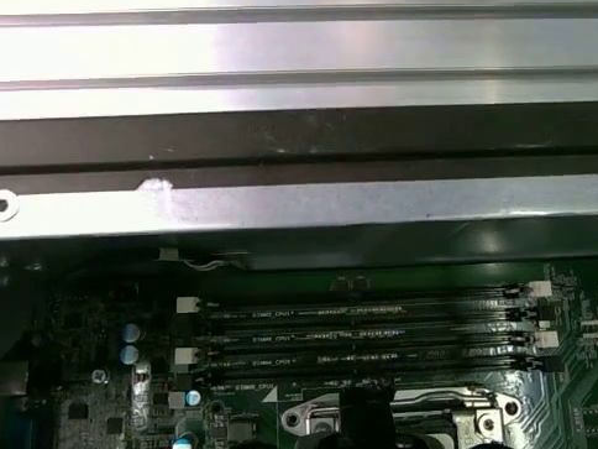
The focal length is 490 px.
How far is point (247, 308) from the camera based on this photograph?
221 millimetres

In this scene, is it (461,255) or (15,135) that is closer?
(15,135)

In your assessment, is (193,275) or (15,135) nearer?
(15,135)

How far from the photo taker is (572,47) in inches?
10.19

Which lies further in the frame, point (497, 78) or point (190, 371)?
point (497, 78)

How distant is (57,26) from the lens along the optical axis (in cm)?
27.1

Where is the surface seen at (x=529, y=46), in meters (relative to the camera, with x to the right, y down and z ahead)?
(0.128, -0.099, 0.260)

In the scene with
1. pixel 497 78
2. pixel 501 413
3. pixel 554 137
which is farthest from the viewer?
pixel 497 78

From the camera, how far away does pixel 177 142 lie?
77mm

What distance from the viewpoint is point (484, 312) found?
21.4 cm

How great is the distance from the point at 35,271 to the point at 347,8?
0.20 metres

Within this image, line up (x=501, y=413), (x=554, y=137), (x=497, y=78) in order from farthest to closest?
(x=497, y=78)
(x=501, y=413)
(x=554, y=137)

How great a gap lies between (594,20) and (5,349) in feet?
1.06

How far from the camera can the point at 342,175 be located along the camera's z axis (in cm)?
7.6

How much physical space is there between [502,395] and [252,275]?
122 millimetres

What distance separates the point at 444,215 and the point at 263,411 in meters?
0.17

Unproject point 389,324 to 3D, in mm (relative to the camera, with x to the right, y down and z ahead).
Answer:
(41, 44, 216)

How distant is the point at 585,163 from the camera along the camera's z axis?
2.92 inches

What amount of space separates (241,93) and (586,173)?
210 mm

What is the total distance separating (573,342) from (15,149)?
0.23m

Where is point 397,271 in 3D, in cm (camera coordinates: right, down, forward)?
(4.5, 2.1, 22.0)

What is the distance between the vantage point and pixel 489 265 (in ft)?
0.71

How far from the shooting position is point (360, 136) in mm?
75
